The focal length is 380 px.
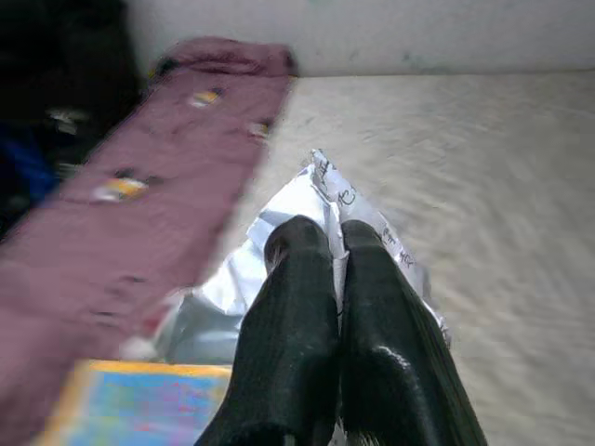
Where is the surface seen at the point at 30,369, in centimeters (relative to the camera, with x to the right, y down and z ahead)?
(-29.4, 16.6, 41.8)

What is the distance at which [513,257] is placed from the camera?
0.58 m

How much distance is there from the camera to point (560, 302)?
506 mm

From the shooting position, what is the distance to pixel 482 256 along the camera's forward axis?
1.907 feet

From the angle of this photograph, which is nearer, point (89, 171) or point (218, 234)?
point (218, 234)

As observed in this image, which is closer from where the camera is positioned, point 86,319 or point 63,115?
point 86,319

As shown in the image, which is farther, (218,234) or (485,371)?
(218,234)

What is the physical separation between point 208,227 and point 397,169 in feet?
1.33

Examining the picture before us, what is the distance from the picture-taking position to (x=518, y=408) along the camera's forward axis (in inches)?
15.92

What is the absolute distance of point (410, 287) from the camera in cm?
7.0

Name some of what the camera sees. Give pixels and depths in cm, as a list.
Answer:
- crinkled silver foil wrapper (244, 269): 11.8 cm

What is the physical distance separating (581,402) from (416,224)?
324 mm

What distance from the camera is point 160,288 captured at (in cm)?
53.7

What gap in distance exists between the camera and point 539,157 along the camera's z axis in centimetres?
81.0

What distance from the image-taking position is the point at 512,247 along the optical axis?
1.941 ft

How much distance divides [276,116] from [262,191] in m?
0.32

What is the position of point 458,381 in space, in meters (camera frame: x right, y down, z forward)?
(0.026, 0.027, 0.062)

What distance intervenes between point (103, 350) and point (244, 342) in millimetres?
488
